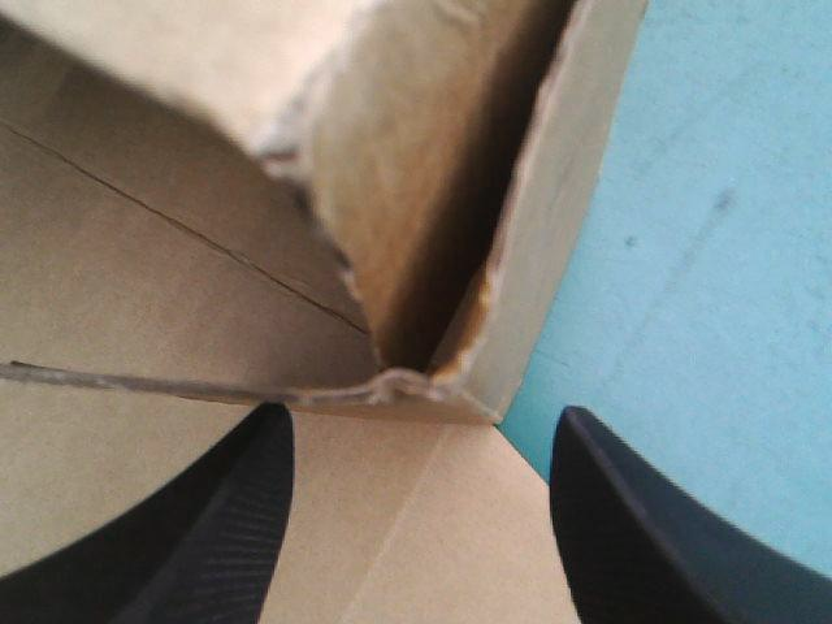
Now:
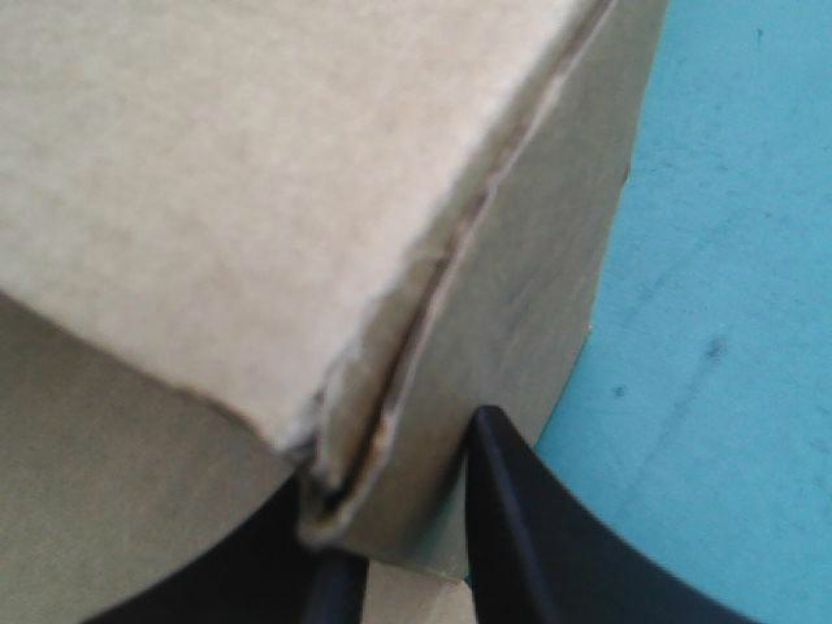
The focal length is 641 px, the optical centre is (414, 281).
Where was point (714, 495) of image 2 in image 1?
[715, 337]
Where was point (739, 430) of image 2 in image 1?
[742, 278]
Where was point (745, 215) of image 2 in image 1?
[762, 69]
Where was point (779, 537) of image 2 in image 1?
[773, 374]
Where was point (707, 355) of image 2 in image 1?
[717, 207]
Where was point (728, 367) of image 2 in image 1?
[736, 218]
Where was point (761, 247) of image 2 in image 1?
[775, 102]
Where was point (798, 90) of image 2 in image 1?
out of view
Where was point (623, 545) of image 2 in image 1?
on the gripper
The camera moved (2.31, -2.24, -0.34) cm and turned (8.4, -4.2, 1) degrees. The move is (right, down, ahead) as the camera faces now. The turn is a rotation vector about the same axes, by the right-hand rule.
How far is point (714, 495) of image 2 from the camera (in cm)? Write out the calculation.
Same point in image 1: (715, 337)
Lens distortion: small
With the camera's turn undone = (715, 337) rotated by (-8.4, 4.2, -1) degrees = (785, 432)
Parallax in x = 785 − 714 = 71 px
Pixels from centre = 785 − 414 = 371 px
Depth = (focal length × move right − pixels from centre × move ahead) ÷ parallax = (641 × 2.31 − 371 × (-0.34)) ÷ 71 = (1480.71 − (-126.14)) ÷ 71 = 1606.85 ÷ 71 = 22.6 cm
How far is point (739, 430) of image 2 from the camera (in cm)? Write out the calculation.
Same point in image 1: (742, 278)
Lens distortion: small
With the camera's turn undone = (742, 278) rotated by (-8.4, 4.2, -1) degrees = (808, 368)
Parallax in x = 808 − 739 = 69 px
Pixels from centre = 808 − 414 = 394 px
Depth = (focal length × move right − pixels from centre × move ahead) ÷ parallax = (641 × 2.31 − 394 × (-0.34)) ÷ 69 = (1480.71 − (-133.96)) ÷ 69 = 1614.67 ÷ 69 = 23.4 cm
